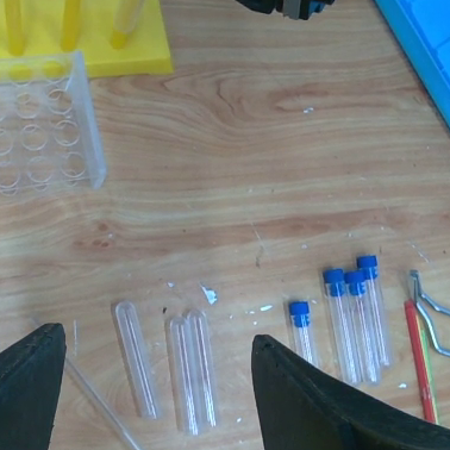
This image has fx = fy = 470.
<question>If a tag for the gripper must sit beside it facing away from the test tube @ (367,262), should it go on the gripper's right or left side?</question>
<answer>left</answer>
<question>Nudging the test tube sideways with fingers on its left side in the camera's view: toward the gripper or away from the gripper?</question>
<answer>away from the gripper</answer>
